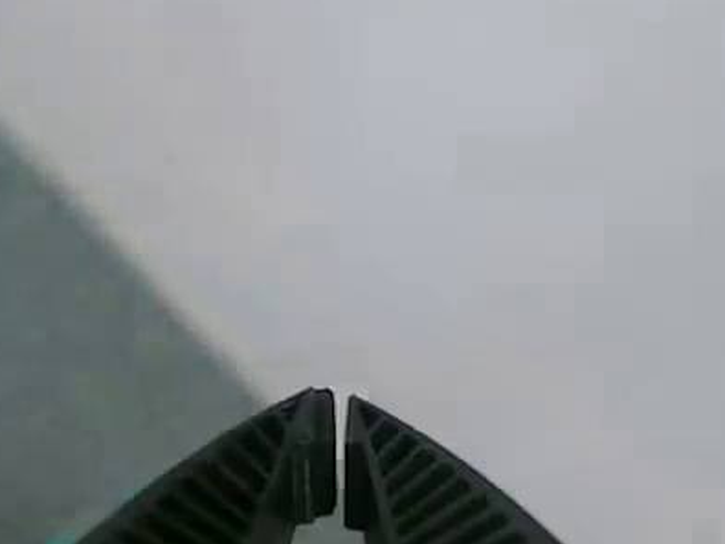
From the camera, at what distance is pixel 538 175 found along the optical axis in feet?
1.73

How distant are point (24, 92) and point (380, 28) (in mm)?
225

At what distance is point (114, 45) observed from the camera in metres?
0.50

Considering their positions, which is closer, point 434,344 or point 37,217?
point 37,217

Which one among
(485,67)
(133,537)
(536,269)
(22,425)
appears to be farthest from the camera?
(536,269)

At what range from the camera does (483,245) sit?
1.835ft

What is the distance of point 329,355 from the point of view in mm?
629

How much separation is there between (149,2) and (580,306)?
0.34 meters

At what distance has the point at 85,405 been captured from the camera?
0.49 meters

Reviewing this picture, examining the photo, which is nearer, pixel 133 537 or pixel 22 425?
pixel 133 537

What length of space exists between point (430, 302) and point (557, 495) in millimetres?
198

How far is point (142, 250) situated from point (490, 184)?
0.25 m

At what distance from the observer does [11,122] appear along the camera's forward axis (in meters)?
0.53

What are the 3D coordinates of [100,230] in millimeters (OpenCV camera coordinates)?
(-177, -28, 563)

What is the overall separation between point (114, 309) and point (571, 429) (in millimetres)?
342

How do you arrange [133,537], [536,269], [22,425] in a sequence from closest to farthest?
[133,537], [22,425], [536,269]

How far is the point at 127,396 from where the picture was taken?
0.52 meters

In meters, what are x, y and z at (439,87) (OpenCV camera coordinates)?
(0.047, -0.113, 0.502)

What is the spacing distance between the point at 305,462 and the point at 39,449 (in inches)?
14.57

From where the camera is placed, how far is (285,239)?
0.58 m

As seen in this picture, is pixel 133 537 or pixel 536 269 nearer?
pixel 133 537

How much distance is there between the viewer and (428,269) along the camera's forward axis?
57.5 cm

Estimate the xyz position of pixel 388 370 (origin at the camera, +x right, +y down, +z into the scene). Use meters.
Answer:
(0.020, 0.074, 0.626)
